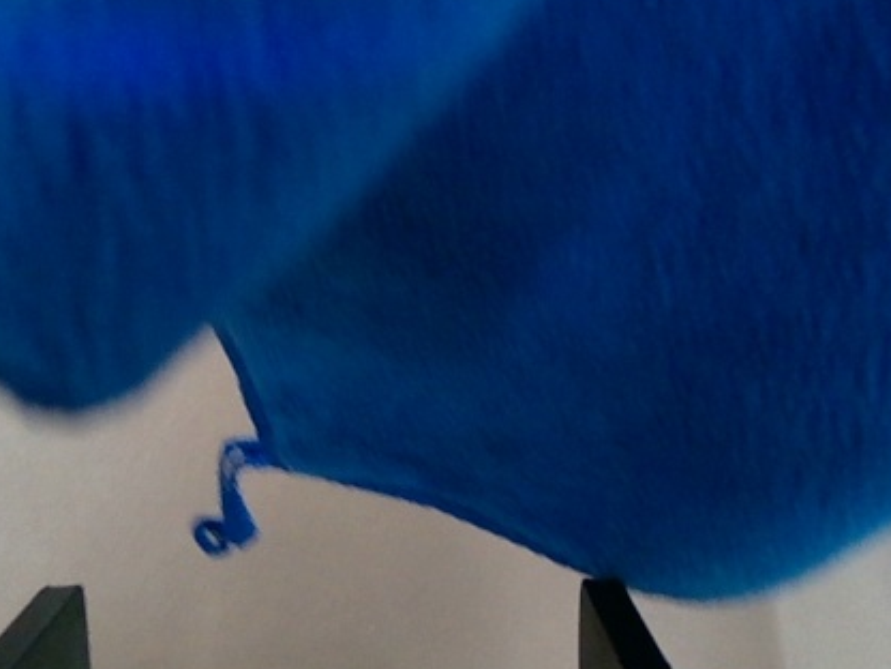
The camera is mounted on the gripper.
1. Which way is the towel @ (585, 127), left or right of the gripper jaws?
Going by the photo, right.
